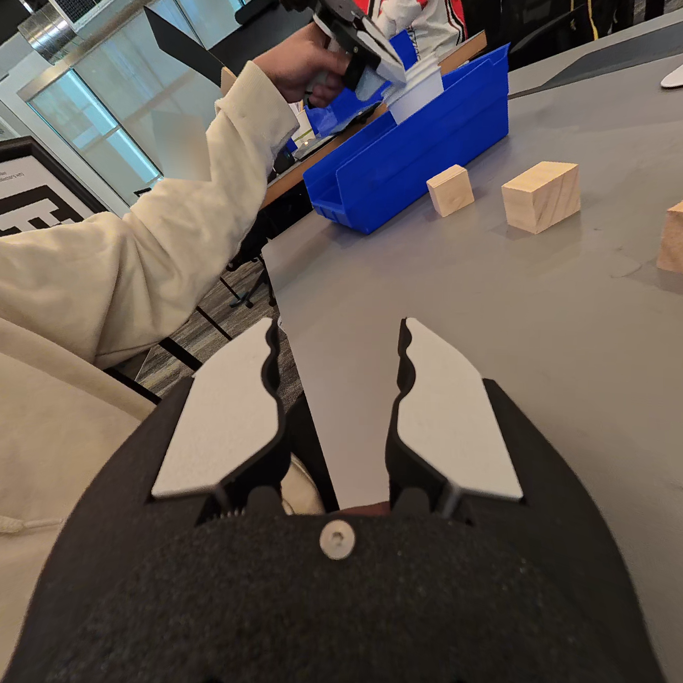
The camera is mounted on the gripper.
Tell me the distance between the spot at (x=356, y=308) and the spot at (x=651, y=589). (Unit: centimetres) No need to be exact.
About 26cm apart.
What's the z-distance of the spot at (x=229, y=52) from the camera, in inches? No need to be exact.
117in, roughly.
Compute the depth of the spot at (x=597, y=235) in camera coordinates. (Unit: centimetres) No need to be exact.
22cm or so.
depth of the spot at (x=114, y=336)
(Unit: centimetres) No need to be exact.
36cm or so.
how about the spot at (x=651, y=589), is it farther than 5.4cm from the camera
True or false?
True
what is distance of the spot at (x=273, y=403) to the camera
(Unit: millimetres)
I'd say 80mm.
